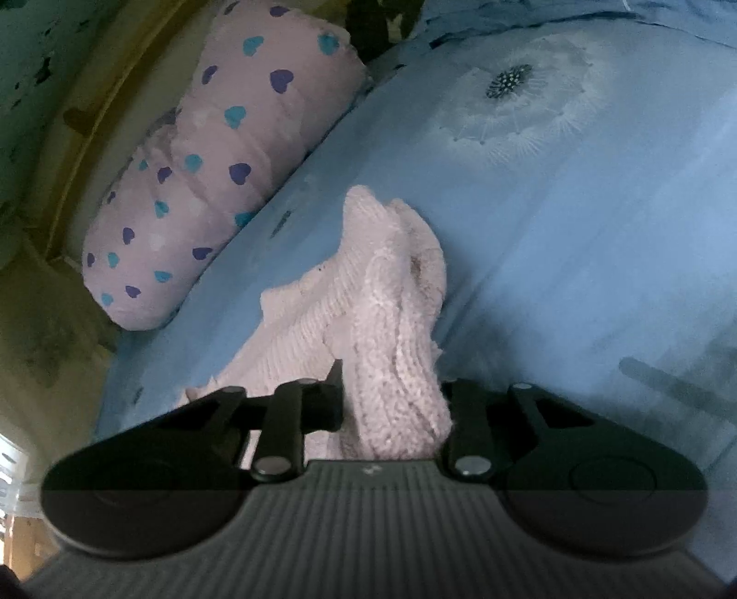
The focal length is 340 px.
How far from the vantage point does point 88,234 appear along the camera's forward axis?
0.674 m

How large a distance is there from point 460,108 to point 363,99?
0.386 meters

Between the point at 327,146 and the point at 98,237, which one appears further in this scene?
the point at 98,237

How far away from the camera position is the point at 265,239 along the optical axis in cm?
51.7

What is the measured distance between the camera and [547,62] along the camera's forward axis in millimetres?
208

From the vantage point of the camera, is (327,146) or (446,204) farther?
(327,146)

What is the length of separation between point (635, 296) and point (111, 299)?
37.59 inches

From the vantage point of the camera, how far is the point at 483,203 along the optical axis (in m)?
0.180

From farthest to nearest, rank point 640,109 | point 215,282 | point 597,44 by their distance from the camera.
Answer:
1. point 215,282
2. point 597,44
3. point 640,109

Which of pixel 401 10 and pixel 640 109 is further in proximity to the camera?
pixel 401 10

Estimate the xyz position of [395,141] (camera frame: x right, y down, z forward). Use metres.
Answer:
(0.022, -0.148, 0.331)

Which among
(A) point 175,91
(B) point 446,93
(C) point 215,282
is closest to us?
(B) point 446,93

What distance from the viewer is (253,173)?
57.6 centimetres

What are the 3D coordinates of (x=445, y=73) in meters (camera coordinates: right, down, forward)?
(0.088, -0.259, 0.358)

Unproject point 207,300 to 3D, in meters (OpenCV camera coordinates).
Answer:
(-0.304, 0.028, 0.571)

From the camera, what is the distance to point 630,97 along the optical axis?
13.1cm

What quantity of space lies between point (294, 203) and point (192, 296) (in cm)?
36.9

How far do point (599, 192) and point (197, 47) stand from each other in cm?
129.2

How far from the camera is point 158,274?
2.154 ft

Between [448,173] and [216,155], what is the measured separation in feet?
1.606

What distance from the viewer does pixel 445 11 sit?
41.8 cm

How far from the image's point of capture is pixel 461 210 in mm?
192

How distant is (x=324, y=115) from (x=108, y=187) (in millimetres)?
653
